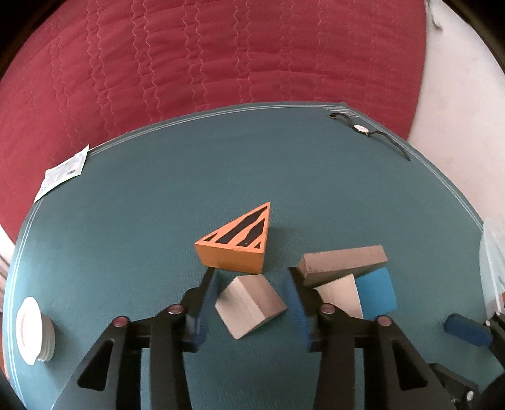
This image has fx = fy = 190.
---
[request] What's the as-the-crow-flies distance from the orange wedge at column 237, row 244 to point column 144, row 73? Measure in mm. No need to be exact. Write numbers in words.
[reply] Three hundred eighty-nine millimetres.
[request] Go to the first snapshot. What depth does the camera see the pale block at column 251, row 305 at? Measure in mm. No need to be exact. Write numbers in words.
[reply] One hundred one millimetres.
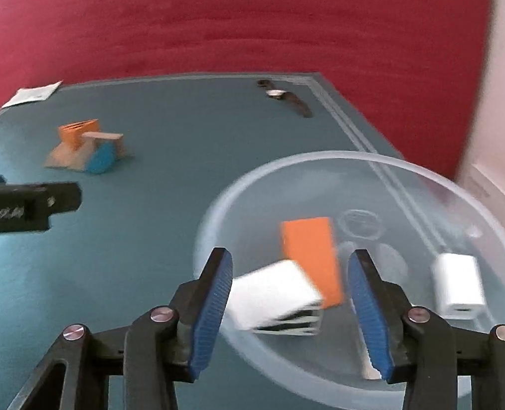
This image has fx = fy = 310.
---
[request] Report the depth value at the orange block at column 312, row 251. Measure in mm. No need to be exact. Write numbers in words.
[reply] One hundred eighty-six millimetres.
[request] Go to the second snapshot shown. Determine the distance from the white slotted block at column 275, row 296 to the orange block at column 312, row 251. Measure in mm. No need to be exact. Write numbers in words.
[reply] Fifty-one millimetres.
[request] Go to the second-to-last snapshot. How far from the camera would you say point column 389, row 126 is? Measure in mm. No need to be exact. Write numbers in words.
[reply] Five hundred forty-two millimetres.
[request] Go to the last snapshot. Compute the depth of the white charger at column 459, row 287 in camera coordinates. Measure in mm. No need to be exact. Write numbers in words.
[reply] One hundred sixty-three millimetres.
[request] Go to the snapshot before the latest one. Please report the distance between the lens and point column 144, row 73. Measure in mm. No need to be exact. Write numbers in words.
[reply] Two hundred fifty-one millimetres.
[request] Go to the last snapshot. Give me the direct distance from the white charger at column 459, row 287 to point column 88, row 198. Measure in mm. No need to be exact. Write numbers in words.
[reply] Three hundred twenty-one millimetres.
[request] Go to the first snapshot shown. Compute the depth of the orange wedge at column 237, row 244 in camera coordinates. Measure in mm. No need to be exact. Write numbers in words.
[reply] One hundred eleven millimetres.
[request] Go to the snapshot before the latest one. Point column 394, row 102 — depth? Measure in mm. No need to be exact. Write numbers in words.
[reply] Four hundred sixty-five millimetres.
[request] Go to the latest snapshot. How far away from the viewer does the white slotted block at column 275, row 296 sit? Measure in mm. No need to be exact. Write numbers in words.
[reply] One hundred forty-six millimetres.
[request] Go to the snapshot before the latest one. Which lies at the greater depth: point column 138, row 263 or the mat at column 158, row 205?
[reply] The mat at column 158, row 205.
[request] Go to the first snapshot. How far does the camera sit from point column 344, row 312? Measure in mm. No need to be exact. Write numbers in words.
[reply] Seventy-three millimetres.
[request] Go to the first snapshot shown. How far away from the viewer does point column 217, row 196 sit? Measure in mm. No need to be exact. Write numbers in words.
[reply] One hundred eighty-one millimetres.
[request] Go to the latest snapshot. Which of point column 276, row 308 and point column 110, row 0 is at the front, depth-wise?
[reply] Point column 276, row 308.
